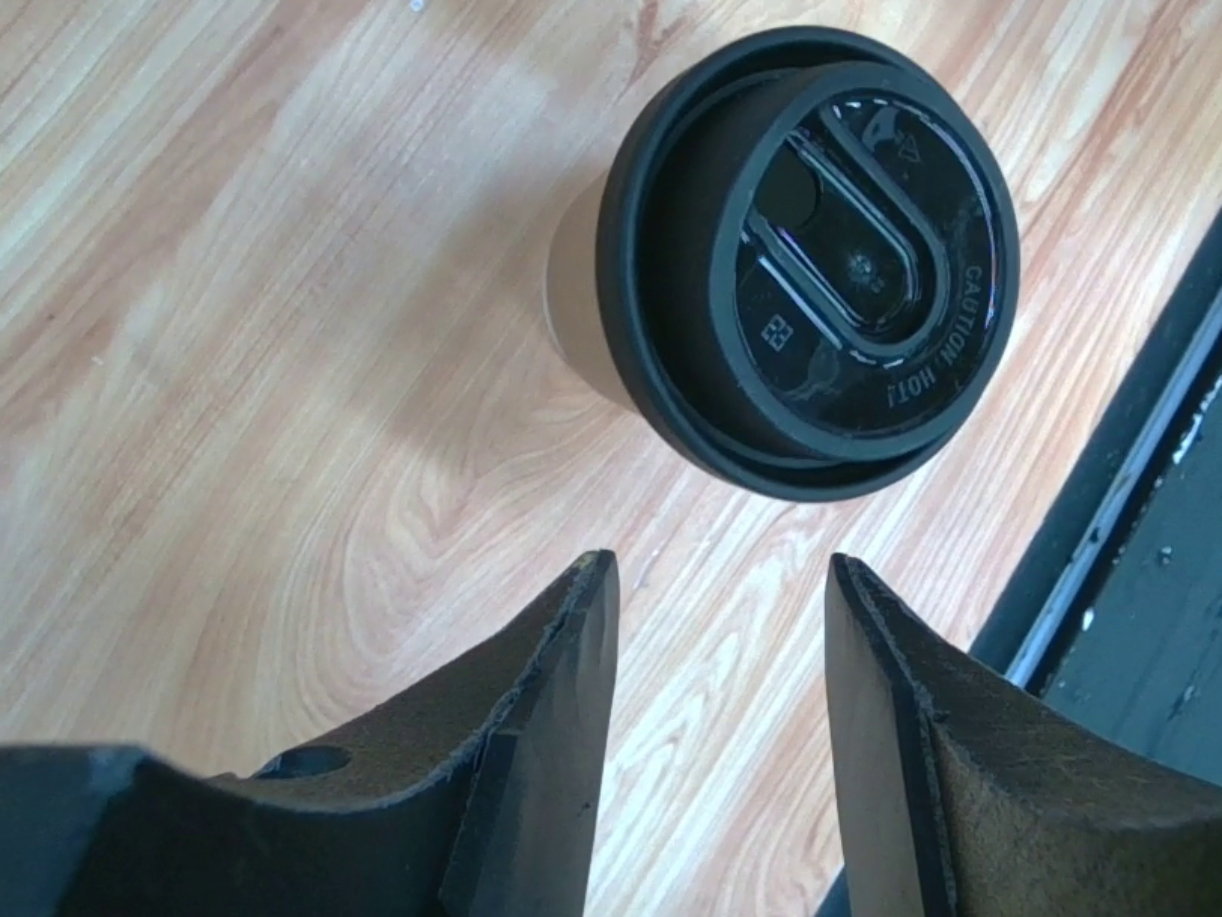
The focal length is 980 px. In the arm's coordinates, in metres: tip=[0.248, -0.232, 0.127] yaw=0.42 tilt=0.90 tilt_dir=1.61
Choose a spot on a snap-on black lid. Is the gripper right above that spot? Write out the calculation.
Snap-on black lid: pixel (808, 235)
Going straight down, the gripper lands at: (528, 499)
Offset right in the picture ≈ 0.020 m
Offset up in the picture ≈ 0.056 m
Picture right, in the arm's axes = (cos(yaw), sin(yaw)) = (cos(0.42), sin(0.42)) = (0.913, 0.408)
Picture up, in the arm's axes = (-sin(yaw), cos(yaw)) = (-0.408, 0.913)
Move = offset right × picture right + offset up × picture up = 0.020 × (0.913, 0.408) + 0.056 × (-0.408, 0.913) = (-0.005, 0.059) m
New position = tip + move = (0.248, -0.232) + (-0.005, 0.059) = (0.243, -0.173) m
Distance to move = √((-0.005)² + 0.059²) = 0.059 m
Lined up (within 0.02 m)? 0.059 ≥ 0.02, so no
